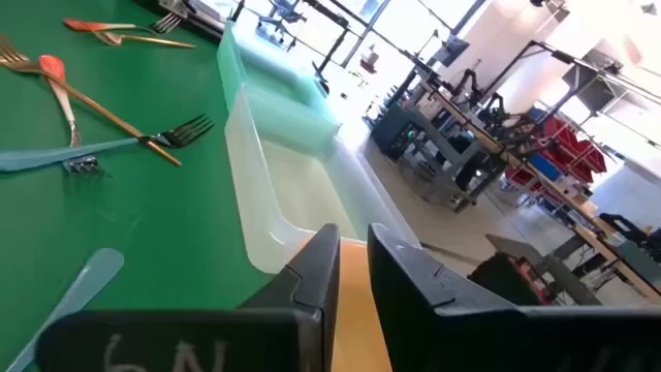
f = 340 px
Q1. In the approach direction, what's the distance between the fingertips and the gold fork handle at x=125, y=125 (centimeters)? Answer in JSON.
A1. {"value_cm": 21.9}

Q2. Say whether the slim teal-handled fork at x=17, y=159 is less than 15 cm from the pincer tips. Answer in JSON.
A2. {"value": false}

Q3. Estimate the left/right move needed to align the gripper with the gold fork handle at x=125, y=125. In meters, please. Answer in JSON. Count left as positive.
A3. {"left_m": 0.203}

